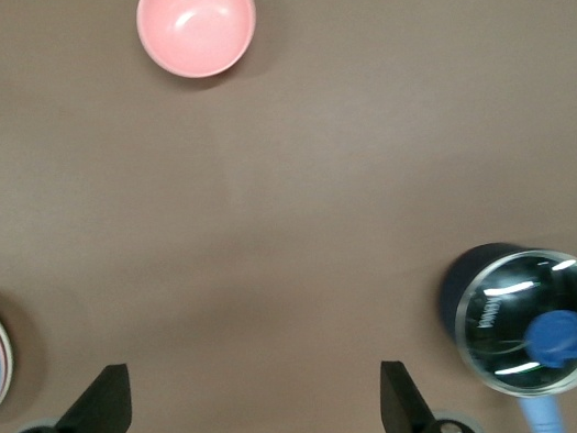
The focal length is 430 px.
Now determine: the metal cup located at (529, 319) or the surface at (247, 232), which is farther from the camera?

The surface at (247, 232)

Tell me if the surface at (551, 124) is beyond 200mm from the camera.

Yep

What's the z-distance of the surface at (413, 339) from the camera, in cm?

59.2cm

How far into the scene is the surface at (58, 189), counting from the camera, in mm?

581mm

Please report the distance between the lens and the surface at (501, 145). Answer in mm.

568mm

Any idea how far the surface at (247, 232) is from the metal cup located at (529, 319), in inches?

14.0in

